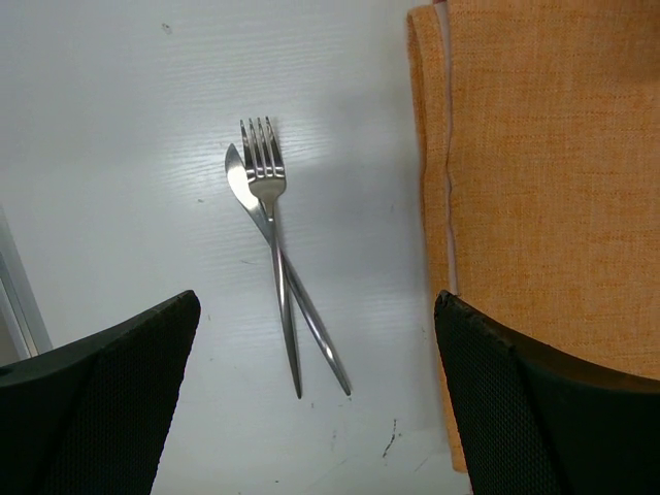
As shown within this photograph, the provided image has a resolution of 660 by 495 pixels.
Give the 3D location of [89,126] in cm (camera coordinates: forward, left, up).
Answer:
(28.1, 16.9, 8.8)

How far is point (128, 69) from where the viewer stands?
10.67 inches

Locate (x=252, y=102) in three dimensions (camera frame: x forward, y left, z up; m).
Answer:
(0.275, 0.053, 0.101)

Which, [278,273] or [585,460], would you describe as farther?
[278,273]

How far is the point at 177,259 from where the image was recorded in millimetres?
306

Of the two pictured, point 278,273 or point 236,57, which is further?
point 278,273

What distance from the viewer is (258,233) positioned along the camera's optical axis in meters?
0.300

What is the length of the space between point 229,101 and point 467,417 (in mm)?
246

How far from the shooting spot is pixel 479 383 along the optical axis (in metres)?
0.102

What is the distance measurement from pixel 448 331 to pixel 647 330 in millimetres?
266

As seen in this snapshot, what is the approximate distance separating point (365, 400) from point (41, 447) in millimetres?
294

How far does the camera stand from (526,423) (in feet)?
0.253

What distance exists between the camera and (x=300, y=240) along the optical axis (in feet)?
0.987

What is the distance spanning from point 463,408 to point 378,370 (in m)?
0.222

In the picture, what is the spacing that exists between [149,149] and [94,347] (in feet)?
0.745

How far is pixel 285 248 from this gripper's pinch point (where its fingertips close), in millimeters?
157

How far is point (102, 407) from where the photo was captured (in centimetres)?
8.6

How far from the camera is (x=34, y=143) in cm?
28.5

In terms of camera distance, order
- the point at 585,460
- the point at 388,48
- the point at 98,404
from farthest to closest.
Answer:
the point at 388,48
the point at 98,404
the point at 585,460

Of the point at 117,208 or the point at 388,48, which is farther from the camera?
the point at 117,208

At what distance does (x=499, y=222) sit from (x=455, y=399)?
0.192 meters

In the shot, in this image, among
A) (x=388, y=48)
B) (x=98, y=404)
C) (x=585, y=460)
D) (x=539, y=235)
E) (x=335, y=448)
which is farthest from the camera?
(x=335, y=448)

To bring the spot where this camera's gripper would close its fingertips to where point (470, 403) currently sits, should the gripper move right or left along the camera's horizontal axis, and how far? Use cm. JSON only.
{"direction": "right", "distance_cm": 4.4}

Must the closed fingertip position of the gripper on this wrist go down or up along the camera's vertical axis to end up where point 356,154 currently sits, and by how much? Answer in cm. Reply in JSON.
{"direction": "up", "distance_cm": 8.5}

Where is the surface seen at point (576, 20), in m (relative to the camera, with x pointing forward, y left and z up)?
(0.243, -0.150, 0.141)

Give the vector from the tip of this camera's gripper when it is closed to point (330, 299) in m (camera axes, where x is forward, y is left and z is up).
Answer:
(0.163, -0.006, -0.020)

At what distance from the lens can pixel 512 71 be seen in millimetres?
249
